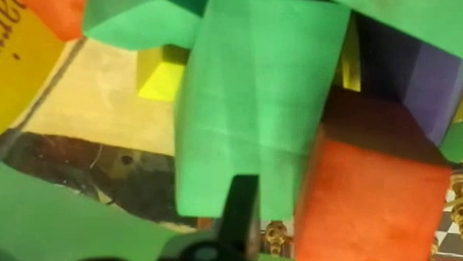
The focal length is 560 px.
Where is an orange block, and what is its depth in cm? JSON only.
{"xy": [376, 180], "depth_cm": 15.4}
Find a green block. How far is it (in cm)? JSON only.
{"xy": [270, 34], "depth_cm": 15.0}
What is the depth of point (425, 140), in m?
0.178
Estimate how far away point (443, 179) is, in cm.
15.4
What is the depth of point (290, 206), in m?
0.179
